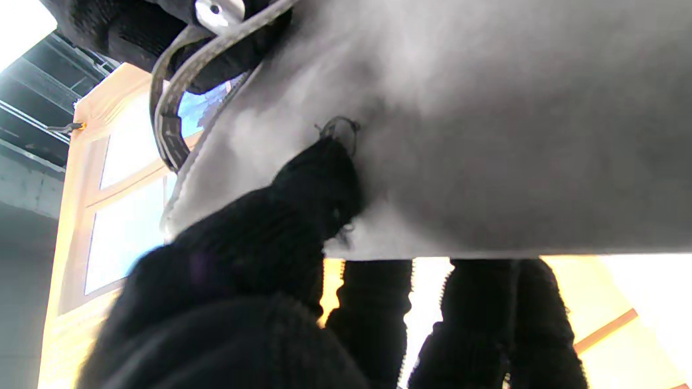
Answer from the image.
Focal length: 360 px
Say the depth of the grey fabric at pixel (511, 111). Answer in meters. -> 0.103
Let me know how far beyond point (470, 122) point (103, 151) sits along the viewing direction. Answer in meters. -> 0.838
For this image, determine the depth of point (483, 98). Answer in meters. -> 0.106
